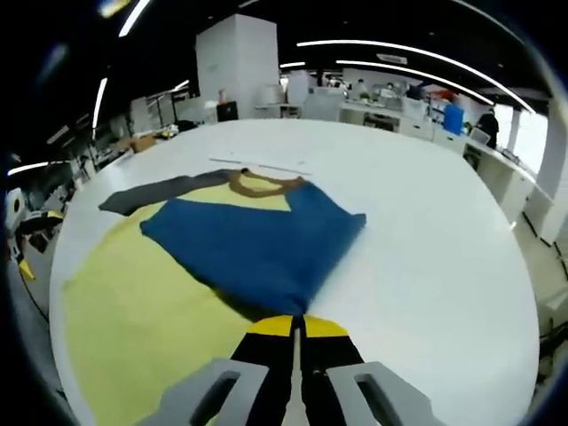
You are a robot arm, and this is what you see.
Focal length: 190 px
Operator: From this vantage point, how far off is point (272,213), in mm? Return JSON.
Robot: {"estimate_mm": 232}
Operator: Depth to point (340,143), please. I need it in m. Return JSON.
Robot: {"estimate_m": 0.488}
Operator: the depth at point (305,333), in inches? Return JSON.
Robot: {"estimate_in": 3.4}
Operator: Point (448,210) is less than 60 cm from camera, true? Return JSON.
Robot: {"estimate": true}
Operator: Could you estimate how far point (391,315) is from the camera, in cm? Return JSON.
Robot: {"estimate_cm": 12.8}
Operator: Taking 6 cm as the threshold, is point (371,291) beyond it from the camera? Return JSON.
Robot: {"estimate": true}
